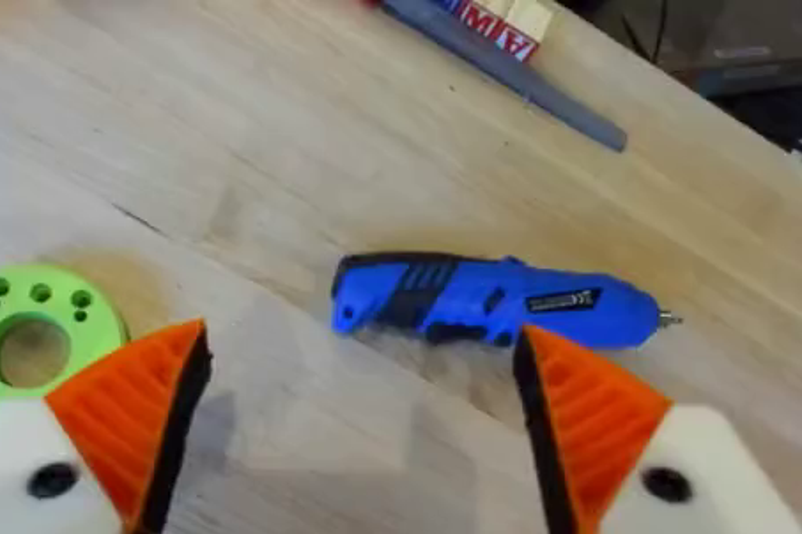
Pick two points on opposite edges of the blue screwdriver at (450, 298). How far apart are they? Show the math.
Physical size: about 19.3 cm
Edge pixels: (331, 295), (657, 305)
Size in pixels = sqrt((657 - 331)^2 + (305 - 295)^2) = 326 px
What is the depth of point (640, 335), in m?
0.384
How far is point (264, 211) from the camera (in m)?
0.385
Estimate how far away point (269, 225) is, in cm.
38.4
